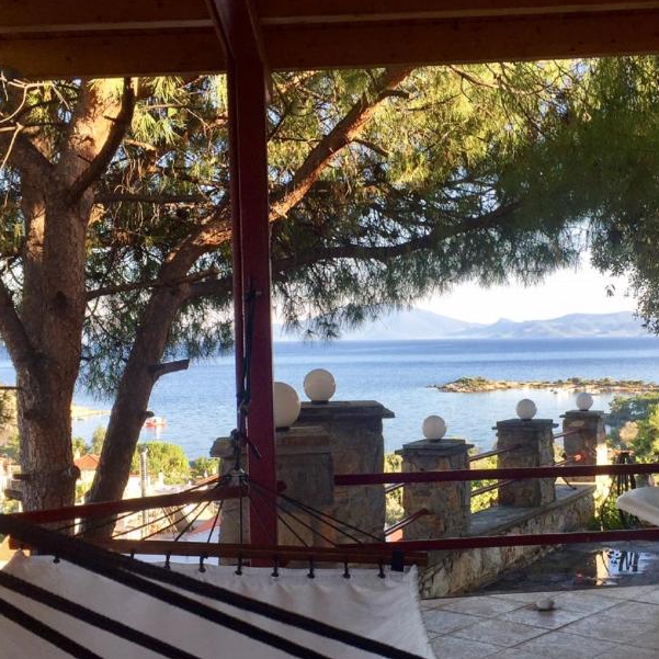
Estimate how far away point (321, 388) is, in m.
5.469
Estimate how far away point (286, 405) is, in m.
4.236
